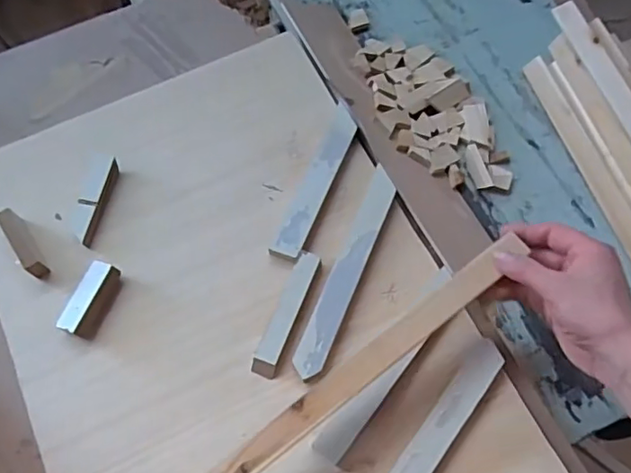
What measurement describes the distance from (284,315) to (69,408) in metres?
0.222

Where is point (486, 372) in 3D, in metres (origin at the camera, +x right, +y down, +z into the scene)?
(0.161, 0.128, 0.547)

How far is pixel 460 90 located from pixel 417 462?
44.4 cm

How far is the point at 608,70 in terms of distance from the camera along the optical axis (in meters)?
0.679

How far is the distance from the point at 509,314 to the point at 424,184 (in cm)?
17.1

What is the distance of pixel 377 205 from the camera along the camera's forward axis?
622 mm

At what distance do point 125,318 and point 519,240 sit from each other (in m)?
0.389

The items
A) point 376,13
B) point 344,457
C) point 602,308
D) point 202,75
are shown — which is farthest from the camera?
point 376,13

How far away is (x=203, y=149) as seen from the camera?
657 mm

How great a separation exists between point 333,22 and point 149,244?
0.387 meters

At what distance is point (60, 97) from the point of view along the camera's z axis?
713 mm

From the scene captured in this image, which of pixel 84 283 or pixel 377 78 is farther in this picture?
pixel 377 78

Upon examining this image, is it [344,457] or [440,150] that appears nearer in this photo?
[344,457]

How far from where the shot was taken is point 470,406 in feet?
1.762

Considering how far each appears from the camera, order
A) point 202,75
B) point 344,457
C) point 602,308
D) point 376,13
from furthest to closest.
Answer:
point 376,13 > point 202,75 > point 344,457 > point 602,308

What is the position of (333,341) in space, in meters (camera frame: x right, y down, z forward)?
(0.018, 0.102, 0.570)

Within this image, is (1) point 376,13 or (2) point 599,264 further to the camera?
(1) point 376,13

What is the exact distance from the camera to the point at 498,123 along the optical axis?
727 mm

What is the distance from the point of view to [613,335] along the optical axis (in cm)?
43.7

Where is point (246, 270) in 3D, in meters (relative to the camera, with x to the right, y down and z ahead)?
(-0.072, 0.035, 0.610)

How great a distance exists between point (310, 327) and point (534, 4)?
56.2 centimetres

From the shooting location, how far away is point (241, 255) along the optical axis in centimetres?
61.6

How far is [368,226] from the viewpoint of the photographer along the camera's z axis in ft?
2.013
